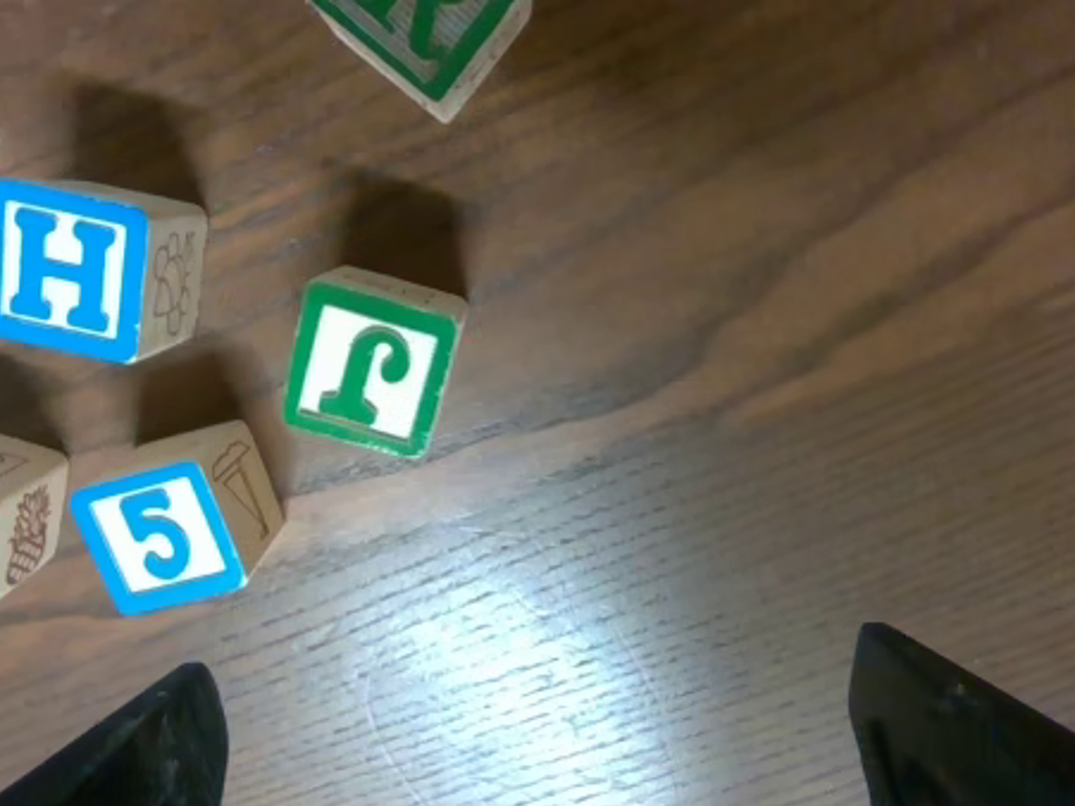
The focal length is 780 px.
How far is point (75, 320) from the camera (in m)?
0.148
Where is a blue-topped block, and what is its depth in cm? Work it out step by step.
Pixel: (94, 246)
Endpoints: (81, 353), (101, 187)
Size in pixels = √((101 − 81)² + (353 − 187)²) = 167 px
True size ≈ 3.2 cm
Depth = focal length × true size ÷ size in pixels = 780 × 3.2 ÷ 167 = 14.9 cm
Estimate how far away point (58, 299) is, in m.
0.147
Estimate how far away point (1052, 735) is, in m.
0.066
